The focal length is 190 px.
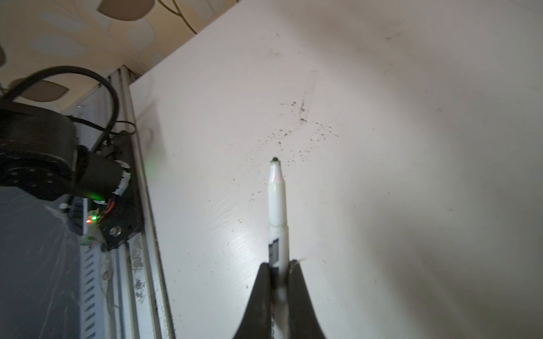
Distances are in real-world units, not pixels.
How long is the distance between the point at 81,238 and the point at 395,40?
0.561 metres

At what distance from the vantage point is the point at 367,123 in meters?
0.242

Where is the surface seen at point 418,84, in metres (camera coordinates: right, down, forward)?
(0.178, -0.095, 0.240)

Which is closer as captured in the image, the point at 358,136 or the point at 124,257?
the point at 358,136

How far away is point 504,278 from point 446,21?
29.6 centimetres

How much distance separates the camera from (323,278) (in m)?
0.197

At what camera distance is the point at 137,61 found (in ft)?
1.576

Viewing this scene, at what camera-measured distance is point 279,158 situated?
0.261 metres

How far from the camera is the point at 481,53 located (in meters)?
0.231

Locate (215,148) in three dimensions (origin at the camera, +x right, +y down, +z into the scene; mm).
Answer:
(-99, -24, 300)

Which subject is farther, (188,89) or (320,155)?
(188,89)

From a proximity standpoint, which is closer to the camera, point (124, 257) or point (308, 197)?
point (308, 197)

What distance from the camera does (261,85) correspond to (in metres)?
0.318

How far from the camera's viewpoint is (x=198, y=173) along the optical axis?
29.2cm

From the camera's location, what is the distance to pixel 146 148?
1.138 ft

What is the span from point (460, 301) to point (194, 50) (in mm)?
541

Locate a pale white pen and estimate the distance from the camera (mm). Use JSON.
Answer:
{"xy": [276, 205], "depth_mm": 85}

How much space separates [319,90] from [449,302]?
0.260 metres
